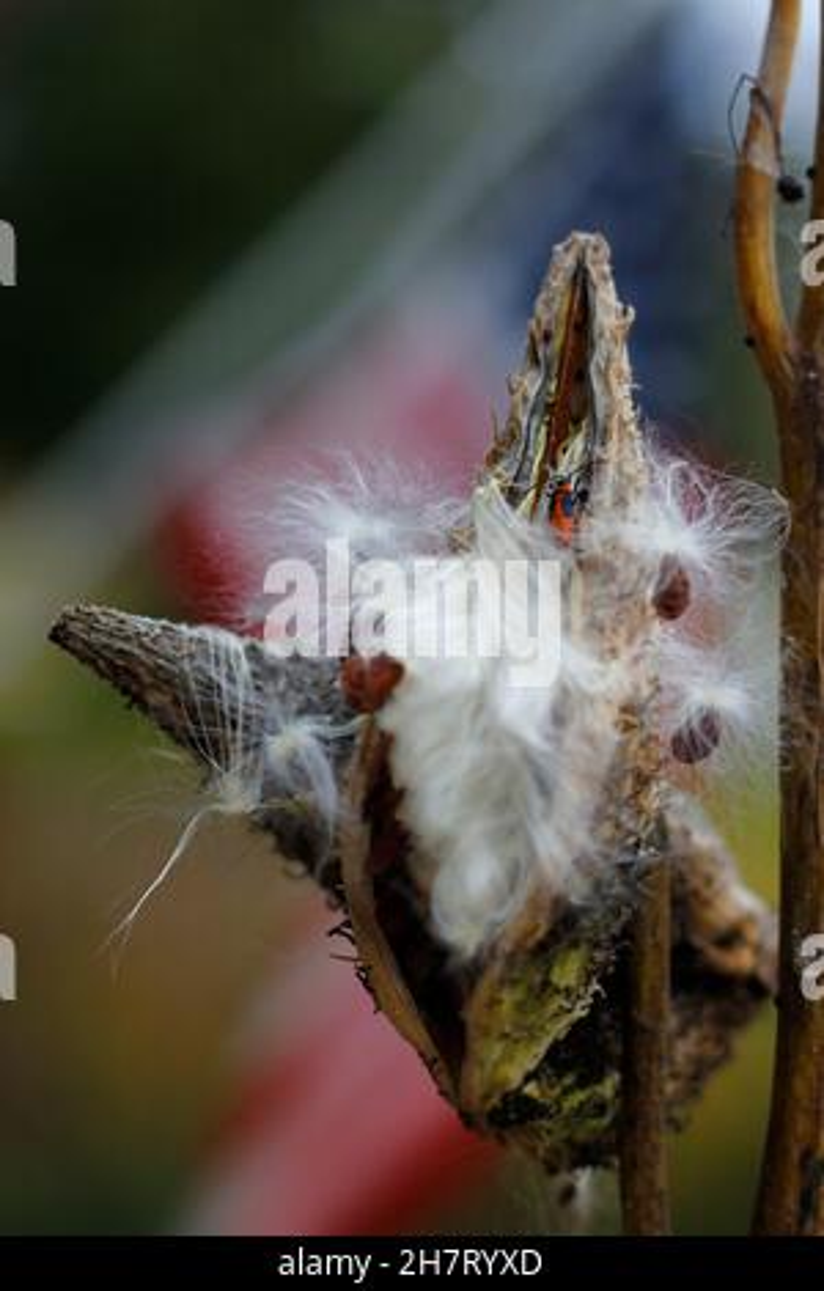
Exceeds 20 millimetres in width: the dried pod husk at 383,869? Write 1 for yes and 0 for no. 1
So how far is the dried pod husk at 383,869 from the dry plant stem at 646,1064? 51 millimetres
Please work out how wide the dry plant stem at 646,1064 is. 5 millimetres
